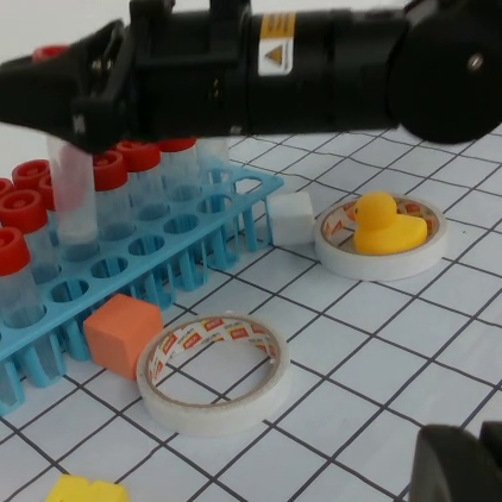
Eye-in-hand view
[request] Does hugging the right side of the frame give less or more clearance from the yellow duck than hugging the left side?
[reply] less
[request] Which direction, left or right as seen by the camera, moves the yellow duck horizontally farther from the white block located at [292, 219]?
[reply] right
